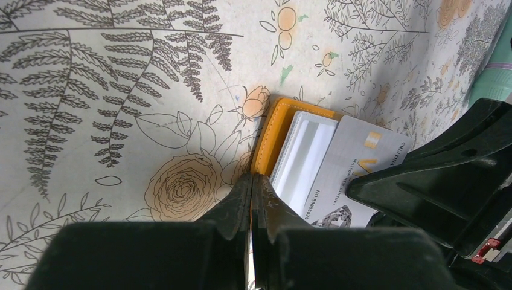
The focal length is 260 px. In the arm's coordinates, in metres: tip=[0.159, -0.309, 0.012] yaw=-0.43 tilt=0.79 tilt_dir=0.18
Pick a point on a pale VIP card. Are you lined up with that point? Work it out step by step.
Pale VIP card: at (368, 148)
Where the gripper would land if lowered vertically: (248, 176)
Offset right in the image ≈ 0.084 m
Offset up in the image ≈ 0.003 m
Image right, in the arm's axes = (cos(yaw), sin(yaw)) = (cos(-0.43), sin(-0.43)) = (0.909, -0.417)
Image up, in the arm's axes = (-sin(yaw), cos(yaw)) = (0.417, 0.909)
Move = offset right × image right + offset up × image up = 0.084 × (0.909, -0.417) + 0.003 × (0.417, 0.909) = (0.078, -0.032) m
Target = tip + move = (0.159, -0.309) + (0.078, -0.032) = (0.237, -0.341) m
Distance to move = √(0.078² + (-0.032)²) = 0.084 m
Lined up (within 0.02 m)? 0.084 ≥ 0.02, so no
